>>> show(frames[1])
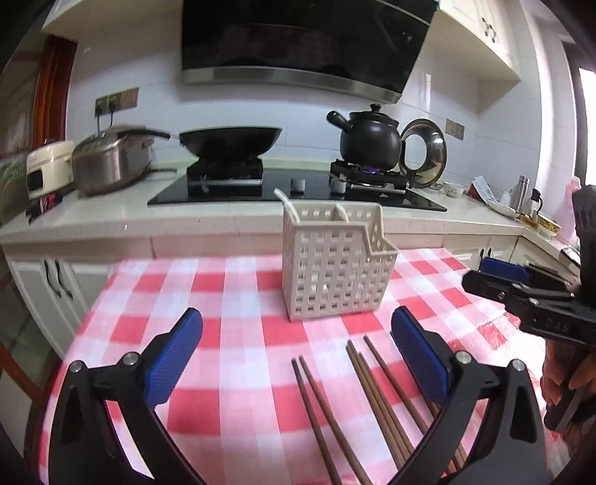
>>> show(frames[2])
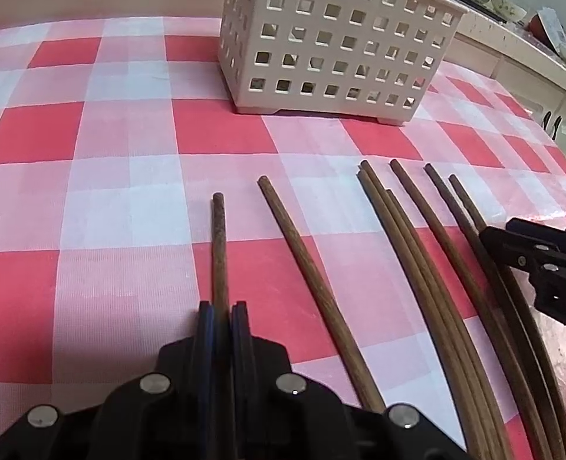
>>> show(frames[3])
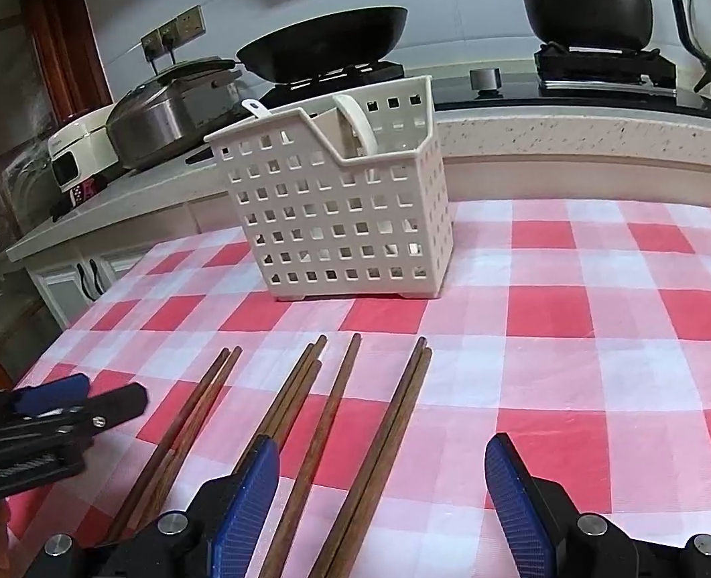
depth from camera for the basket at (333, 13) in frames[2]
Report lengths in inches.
7.1 in

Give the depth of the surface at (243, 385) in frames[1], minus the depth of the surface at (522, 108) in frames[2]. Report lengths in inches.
-9.6 in

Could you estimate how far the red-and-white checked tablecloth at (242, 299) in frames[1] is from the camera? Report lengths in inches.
13.5 in

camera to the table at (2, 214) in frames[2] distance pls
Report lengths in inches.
5.1 in

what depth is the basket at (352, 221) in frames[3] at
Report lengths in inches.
10.8 in

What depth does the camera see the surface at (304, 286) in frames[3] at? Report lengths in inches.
12.7 in

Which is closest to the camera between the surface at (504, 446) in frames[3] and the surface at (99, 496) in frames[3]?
the surface at (504, 446) in frames[3]

